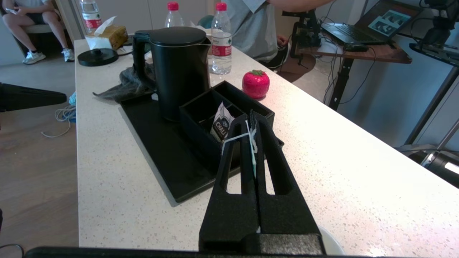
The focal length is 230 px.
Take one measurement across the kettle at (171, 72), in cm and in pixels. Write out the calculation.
True size ~ 20.7 cm
Opposite edges: (171, 27), (171, 120)
Size in pixels = 120 - 27 = 93 px
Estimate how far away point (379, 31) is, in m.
1.204
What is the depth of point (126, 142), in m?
0.498
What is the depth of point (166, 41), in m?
0.454
